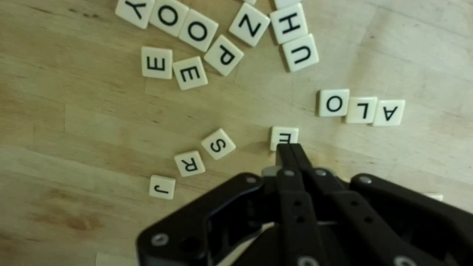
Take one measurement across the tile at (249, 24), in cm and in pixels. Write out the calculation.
Real span ≈ 1.9 cm
Edges: (236, 16), (263, 33)
Span in the image = √((263 - 236)² + (33 - 16)²) = 32 px
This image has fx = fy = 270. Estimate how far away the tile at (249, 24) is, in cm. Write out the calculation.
Depth = focal length · real span / span in the image = 270 · 1.9 / 32 = 16.0 cm
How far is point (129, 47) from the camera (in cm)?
17.0
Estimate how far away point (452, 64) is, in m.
0.173
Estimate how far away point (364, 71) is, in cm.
17.5
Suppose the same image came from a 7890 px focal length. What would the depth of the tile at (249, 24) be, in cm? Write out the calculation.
Depth = focal length · real span / span in the image = 7890 · 1.9 / 32 = 468.5 cm
